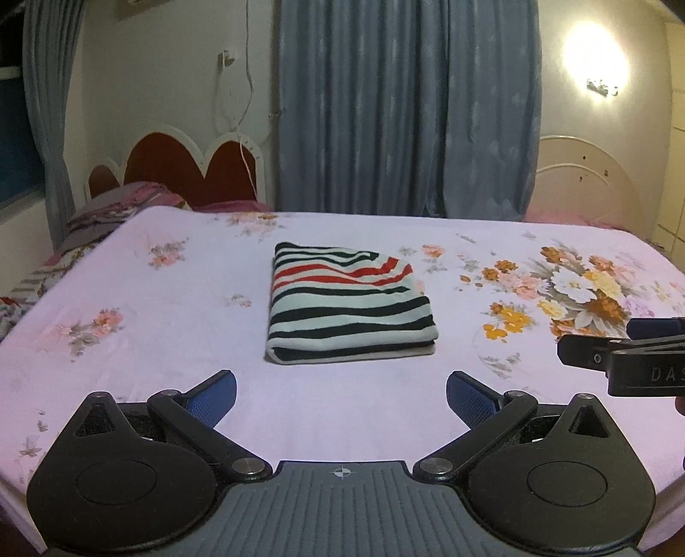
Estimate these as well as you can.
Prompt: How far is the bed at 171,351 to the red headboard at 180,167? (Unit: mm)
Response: ~1776 millimeters

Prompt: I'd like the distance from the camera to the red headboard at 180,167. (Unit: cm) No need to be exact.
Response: ~168 centimeters

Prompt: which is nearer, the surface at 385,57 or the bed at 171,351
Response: The bed at 171,351

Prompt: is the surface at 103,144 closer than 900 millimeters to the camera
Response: No

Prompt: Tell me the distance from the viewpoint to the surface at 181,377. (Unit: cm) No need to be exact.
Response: ~32 centimeters

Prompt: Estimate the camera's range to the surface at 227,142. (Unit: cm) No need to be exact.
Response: ~163 centimeters

